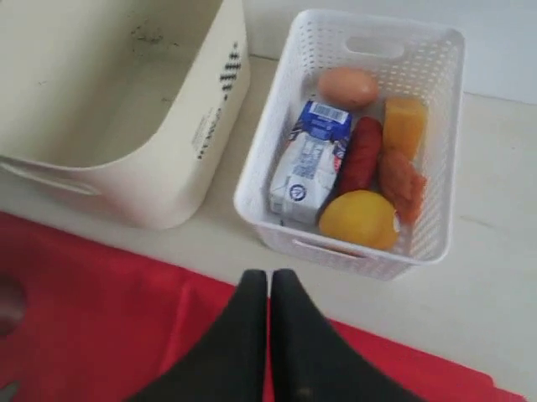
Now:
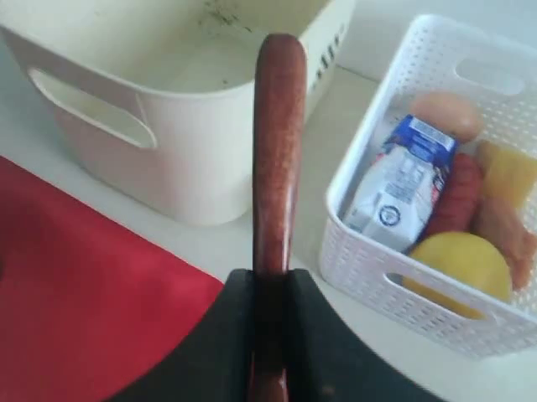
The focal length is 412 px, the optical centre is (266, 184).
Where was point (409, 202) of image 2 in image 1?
[312, 177]
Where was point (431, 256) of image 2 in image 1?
[330, 218]
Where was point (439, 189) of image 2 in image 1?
[341, 157]
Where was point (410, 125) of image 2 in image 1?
[310, 110]
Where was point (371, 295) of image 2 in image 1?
[299, 253]
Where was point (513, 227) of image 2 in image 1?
[403, 174]
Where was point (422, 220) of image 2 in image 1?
[327, 188]
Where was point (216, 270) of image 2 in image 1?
[184, 260]
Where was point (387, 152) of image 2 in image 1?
[293, 138]
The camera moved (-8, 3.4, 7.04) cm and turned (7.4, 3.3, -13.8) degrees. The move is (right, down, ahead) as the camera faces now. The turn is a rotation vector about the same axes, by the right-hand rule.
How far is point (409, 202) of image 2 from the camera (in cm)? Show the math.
Same point in image 1: (312, 177)
Lens distortion: small
Corrected for the turn = (312, 177) rotated by (-7.4, -3.3, 13.8) degrees = (282, 238)
Shift in x = 282 - 409 = -127 px
Pixels from centre = 282 - 266 = 16 px
Depth = (focal length * move right - pixels from centre * move ahead) / shift = (412 * (-8) - 16 * 7.04) / (-127) = (-3296 - 112.64) / (-127) = -3408.64 / (-127) = 26.8 cm
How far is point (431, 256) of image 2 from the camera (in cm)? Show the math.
Same point in image 1: (330, 218)
Lens distortion: small
Corrected for the turn = (330, 218) rotated by (-7.4, -3.3, 13.8) degrees = (291, 283)
Shift in x = 291 - 431 = -140 px
Pixels from centre = 291 - 266 = 25 px
Depth = (focal length * move right - pixels from centre * move ahead) / shift = (412 * (-8) - 25 * 7.04) / (-140) = (-3296 - 176) / (-140) = -3472 / (-140) = 24.8 cm
